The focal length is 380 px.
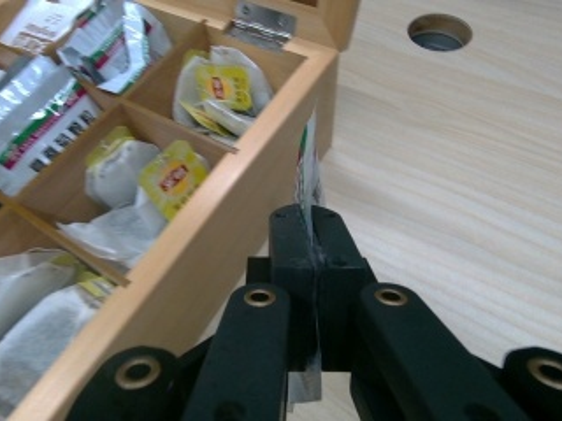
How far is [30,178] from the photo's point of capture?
176mm

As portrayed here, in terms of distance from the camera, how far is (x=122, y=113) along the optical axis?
0.188 m

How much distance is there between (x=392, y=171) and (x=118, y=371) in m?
0.218

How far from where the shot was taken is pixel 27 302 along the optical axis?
15.4cm

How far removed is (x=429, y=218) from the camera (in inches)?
8.92

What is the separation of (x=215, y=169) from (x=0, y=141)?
102mm

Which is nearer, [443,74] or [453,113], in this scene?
[453,113]

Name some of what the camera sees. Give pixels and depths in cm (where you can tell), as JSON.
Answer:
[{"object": "tabletop", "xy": [513, 176], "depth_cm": 23.8}, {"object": "flat tea packet", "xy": [309, 171]}]

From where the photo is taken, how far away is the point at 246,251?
0.203 metres

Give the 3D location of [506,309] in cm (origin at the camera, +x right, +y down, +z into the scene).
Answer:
(11.5, 5.1, 19.7)

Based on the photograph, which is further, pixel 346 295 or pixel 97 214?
pixel 97 214

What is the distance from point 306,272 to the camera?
0.079 m

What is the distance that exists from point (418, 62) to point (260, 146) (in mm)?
194

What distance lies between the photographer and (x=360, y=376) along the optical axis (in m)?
0.076

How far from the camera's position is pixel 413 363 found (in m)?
0.055

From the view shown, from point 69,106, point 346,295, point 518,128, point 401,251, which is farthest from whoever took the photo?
point 518,128

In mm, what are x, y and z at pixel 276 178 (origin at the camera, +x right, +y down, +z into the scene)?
(-2, -17, 196)

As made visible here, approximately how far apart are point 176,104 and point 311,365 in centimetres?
17.6
